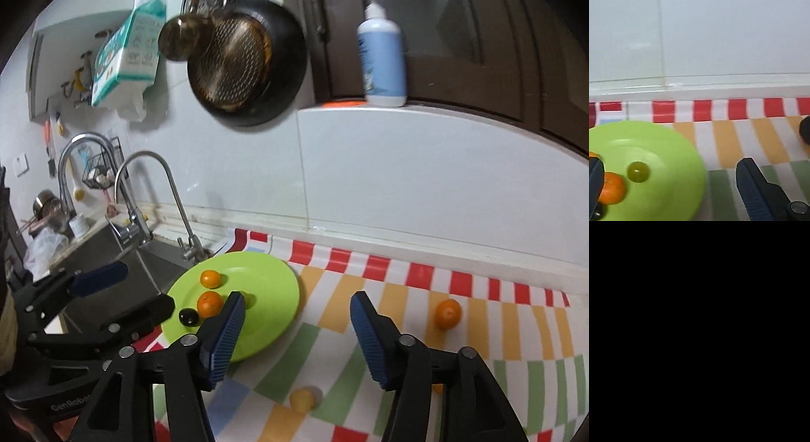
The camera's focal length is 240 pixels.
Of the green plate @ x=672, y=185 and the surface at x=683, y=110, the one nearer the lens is the green plate @ x=672, y=185.
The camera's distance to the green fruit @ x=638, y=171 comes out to 28.5 cm.
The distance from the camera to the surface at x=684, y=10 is 34.2 cm.
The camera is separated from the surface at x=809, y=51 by 41.5 cm.
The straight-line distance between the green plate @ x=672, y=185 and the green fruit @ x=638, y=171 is 4.8 cm.
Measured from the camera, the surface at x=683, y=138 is 34.2 cm away.
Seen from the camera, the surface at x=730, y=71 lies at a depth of 41.8 cm.
